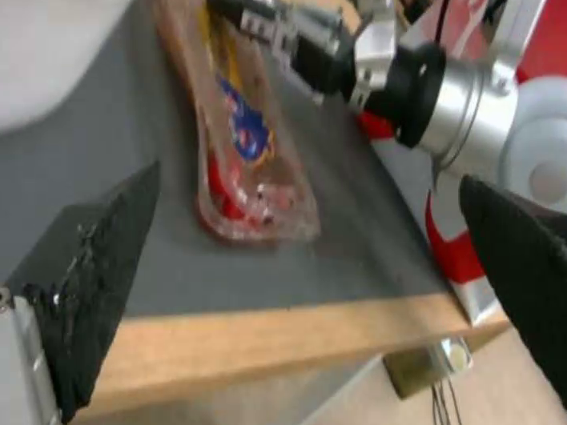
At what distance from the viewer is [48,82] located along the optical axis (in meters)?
0.178

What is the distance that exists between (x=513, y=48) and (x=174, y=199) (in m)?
0.240

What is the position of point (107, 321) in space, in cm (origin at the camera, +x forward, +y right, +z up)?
(9.5, -4.3, -2.0)

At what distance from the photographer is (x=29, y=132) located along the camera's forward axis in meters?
0.198

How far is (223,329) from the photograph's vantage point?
21.8 centimetres

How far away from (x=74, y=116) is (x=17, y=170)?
0.046m

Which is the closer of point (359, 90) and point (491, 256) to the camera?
point (491, 256)

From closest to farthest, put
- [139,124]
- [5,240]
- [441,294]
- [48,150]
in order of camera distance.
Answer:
1. [5,240]
2. [48,150]
3. [139,124]
4. [441,294]

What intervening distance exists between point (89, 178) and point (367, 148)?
362 mm

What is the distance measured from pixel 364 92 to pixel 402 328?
0.517 feet

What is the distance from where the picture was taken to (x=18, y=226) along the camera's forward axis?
6.87 inches

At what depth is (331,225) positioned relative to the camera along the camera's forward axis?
0.340 metres

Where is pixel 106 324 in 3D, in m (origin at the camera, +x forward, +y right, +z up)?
(0.095, -0.043, -0.020)

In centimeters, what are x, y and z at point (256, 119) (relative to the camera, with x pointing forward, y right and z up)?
(28.0, -1.9, 5.1)

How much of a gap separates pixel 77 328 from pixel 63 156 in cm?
15.1

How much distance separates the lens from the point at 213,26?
0.998 feet

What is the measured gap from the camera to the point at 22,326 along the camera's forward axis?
0.070 m

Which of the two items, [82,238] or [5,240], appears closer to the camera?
[82,238]

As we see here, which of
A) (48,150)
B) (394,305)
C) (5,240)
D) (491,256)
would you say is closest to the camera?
(491,256)

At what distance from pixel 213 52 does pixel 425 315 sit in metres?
0.271

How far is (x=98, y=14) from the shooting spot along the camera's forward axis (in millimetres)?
161

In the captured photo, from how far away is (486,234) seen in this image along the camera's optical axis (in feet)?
0.371

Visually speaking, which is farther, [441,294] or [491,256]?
[441,294]
